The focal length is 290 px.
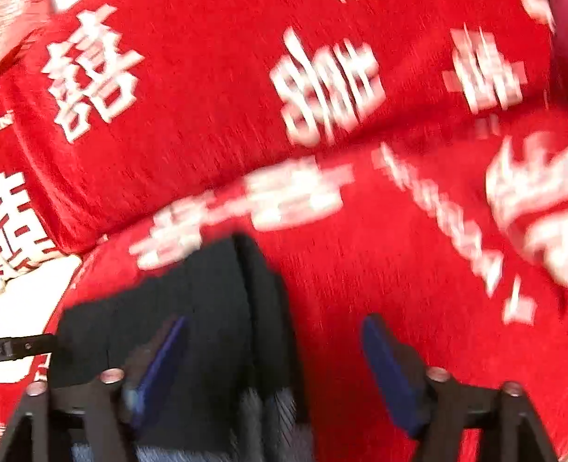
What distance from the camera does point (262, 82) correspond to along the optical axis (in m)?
0.413

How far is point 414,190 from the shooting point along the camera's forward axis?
343 mm

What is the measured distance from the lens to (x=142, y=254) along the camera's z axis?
43.0 centimetres

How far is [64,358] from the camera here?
211 mm

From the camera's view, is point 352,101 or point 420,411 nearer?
point 420,411

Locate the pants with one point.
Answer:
(207, 321)

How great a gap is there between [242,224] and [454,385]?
0.350m

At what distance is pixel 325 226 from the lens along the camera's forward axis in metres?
0.334

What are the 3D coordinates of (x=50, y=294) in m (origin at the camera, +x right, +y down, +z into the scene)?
(-0.507, 0.133, 0.465)

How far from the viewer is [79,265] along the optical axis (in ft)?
1.767

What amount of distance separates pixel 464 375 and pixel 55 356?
38.5 cm

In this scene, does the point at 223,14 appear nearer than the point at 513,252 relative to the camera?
No

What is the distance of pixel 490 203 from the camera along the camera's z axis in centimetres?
29.8

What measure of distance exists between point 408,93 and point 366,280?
1.117ft

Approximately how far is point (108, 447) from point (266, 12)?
53.0cm

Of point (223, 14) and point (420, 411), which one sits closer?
point (420, 411)

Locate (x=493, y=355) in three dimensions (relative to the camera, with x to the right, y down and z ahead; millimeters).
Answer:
(165, 94, 165)

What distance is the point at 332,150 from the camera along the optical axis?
48.0cm
